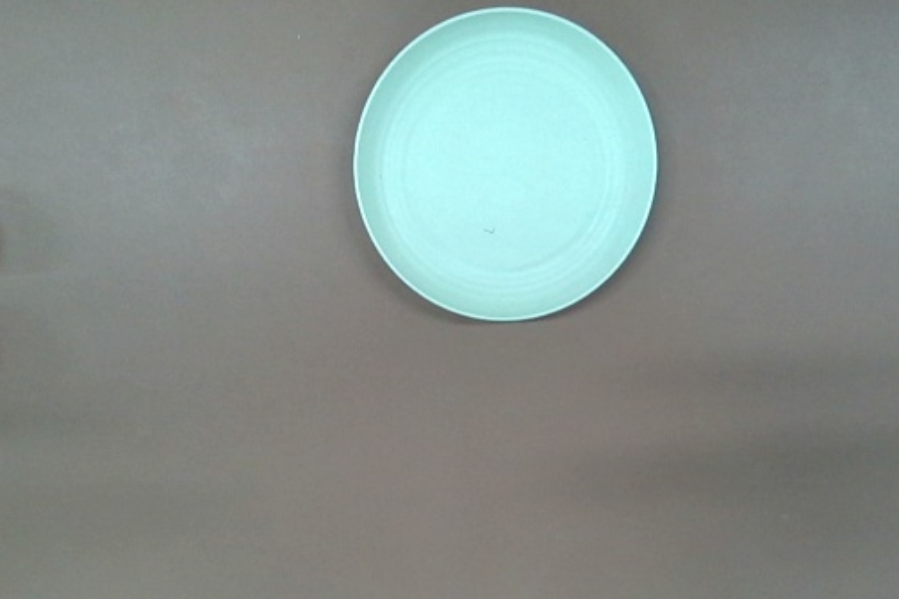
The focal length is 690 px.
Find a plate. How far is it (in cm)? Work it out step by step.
Location: (507, 138)
Endpoints: (505, 8), (505, 320)
Size in the image = 320 - 8 = 312 px
True size ≈ 23.1 cm
Distance = focal length * true size / size in the image = 690 * 23.1 / 312 = 51.1 cm
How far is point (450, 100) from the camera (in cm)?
52.6
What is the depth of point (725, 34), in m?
0.516
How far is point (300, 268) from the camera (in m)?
0.559
